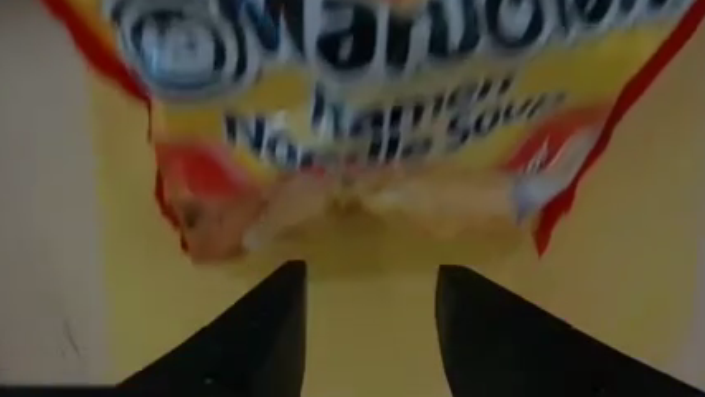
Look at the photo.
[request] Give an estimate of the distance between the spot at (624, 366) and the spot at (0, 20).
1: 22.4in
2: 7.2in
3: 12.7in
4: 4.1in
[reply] 2
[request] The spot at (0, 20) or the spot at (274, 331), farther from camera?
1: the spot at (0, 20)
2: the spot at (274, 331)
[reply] 1
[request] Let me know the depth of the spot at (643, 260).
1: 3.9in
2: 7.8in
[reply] 2
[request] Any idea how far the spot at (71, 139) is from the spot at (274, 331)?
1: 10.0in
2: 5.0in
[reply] 2
